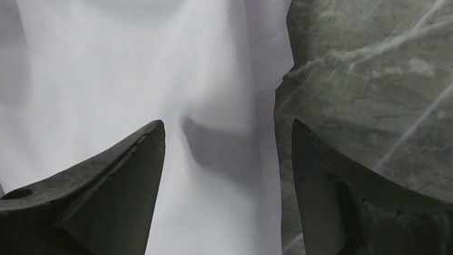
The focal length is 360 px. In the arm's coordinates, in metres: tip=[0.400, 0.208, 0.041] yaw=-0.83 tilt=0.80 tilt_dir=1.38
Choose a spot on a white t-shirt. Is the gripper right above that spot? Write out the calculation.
White t-shirt: pixel (123, 23)
Going straight down, the gripper lands at: (226, 130)
Error right in the picture ≈ -0.053 m
Error up in the picture ≈ 0.042 m
Picture right, in the arm's axes = (cos(yaw), sin(yaw)) = (cos(-0.83), sin(-0.83)) = (0.675, -0.738)
Picture up, in the arm's axes = (-sin(yaw), cos(yaw)) = (0.738, 0.675)
Move = error right × picture right + error up × picture up = -0.053 × (0.675, -0.738) + 0.042 × (0.738, 0.675) = (-0.005, 0.067) m
Target = tip + move = (0.400, 0.208) + (-0.005, 0.067) = (0.395, 0.275) m
Distance to move = √((-0.005)² + 0.067²) = 0.067 m
Lined up (within 0.02 m)? 0.067 ≥ 0.02, so no
